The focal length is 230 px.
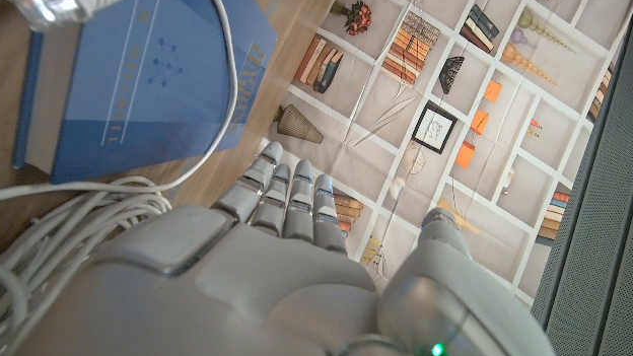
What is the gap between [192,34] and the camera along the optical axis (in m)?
0.176

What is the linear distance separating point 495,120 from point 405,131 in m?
0.272

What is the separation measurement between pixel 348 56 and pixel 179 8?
1.733 ft

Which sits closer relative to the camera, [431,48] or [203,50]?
[203,50]

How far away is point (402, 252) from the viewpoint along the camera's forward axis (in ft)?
1.938

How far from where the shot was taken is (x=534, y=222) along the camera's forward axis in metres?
0.630

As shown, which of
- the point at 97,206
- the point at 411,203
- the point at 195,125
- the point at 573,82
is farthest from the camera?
the point at 573,82

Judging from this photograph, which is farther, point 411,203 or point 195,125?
point 411,203

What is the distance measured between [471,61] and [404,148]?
310 millimetres

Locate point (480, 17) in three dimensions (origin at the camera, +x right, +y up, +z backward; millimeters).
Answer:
(472, 426, -654)

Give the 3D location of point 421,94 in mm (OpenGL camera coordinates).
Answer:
(289, 210, -622)

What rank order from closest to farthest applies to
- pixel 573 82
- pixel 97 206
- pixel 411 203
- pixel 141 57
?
1. pixel 141 57
2. pixel 97 206
3. pixel 411 203
4. pixel 573 82

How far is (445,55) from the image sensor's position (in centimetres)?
63.6

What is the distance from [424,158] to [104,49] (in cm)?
63.5

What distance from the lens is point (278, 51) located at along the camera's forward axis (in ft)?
1.353

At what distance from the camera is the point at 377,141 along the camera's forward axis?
0.602 m

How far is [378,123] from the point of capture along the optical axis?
0.605 meters

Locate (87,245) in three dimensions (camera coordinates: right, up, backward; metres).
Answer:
(-0.151, -0.042, -0.151)

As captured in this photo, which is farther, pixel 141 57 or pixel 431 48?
pixel 431 48

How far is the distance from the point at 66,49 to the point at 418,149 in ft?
2.092

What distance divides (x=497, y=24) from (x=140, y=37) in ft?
2.889

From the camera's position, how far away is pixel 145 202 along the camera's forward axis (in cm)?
20.2

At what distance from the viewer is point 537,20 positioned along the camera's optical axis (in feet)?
2.190
